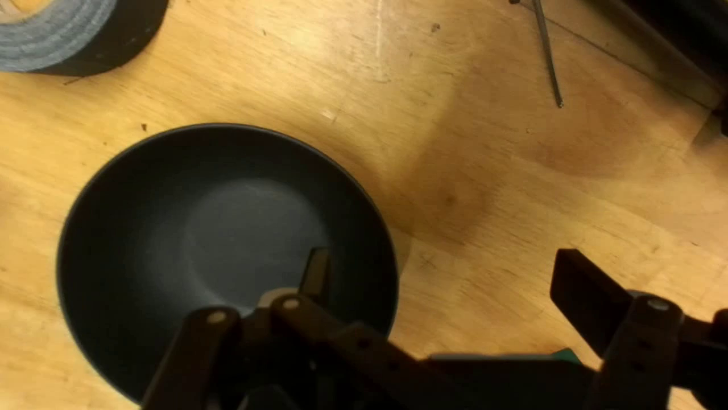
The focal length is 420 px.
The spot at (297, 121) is 0 mm above the table.
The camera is 265 mm above the table.
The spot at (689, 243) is 0 mm above the table.
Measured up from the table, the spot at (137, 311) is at 39 mm.
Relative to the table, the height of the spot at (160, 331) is 35 mm.
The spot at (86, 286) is 62 mm above the table.
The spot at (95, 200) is 68 mm above the table.
